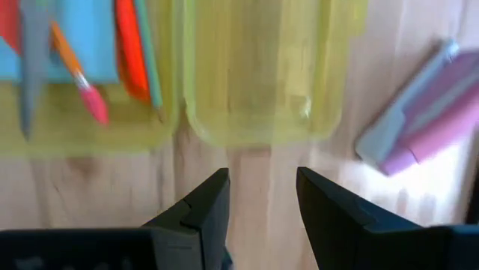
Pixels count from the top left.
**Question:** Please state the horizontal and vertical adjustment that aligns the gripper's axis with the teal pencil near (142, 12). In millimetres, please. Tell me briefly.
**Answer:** Roughly 78 millimetres to the left and 76 millimetres up.

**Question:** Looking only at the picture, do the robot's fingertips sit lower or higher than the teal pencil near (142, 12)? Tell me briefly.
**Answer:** The robot's fingertips are lower in the picture.

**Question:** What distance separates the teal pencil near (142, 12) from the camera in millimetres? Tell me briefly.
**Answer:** 160 millimetres or so.

